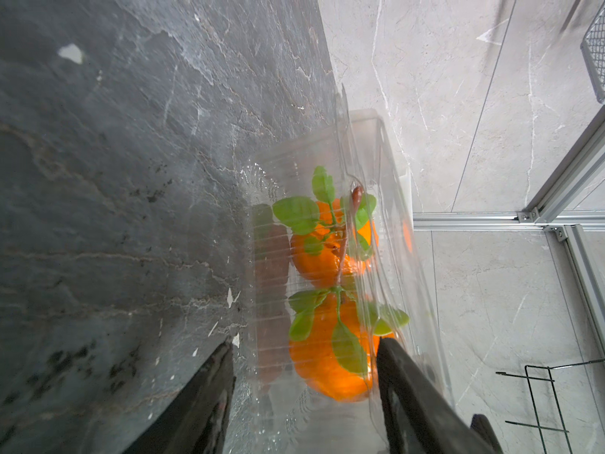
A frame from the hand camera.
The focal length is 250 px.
Which of the spot at pixel (599, 38) and the spot at pixel (535, 366) is at the greater distance from the camera?
(1) the spot at pixel (535, 366) (2) the spot at pixel (599, 38)
1
Which one is closer to the lens, the spot at pixel (142, 205) or the spot at pixel (413, 151), in this image?
(1) the spot at pixel (413, 151) (2) the spot at pixel (142, 205)
2
distance from camera to the spot at pixel (90, 106)?
(1) 0.076 metres (2) 0.036 metres (3) 0.341 metres (4) 0.160 metres
1
what depth is the spot at pixel (442, 266) at
(1) 0.653 metres (2) 0.343 metres
1
What distance is the spot at pixel (109, 185) from the camera at?
(1) 0.081 metres (2) 0.150 metres
1
